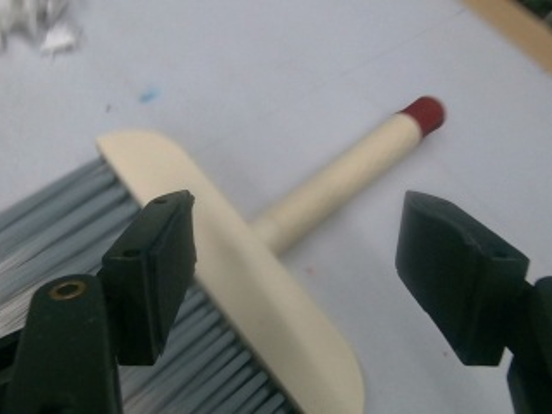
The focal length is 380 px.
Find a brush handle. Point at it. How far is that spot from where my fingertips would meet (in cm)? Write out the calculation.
Where the fingertips would meet: at (296, 228), depth ≈ 11.2 cm
Brush handle: at (319, 197), depth ≈ 18.8 cm
Ahead = object depth - fingertip depth = 18.8 - 11.2 = 7.6 cm
Right of the fingertips ≈ 1.8 cm
Down from the fingertips ≈ -1.1 cm
Straight-line distance = √(ahead² + right² + down²) = √(7.6² + 1.8² + (-1.1)²) = 7.9 cm
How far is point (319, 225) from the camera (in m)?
0.189
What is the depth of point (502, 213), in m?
0.214
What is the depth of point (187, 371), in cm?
14.2
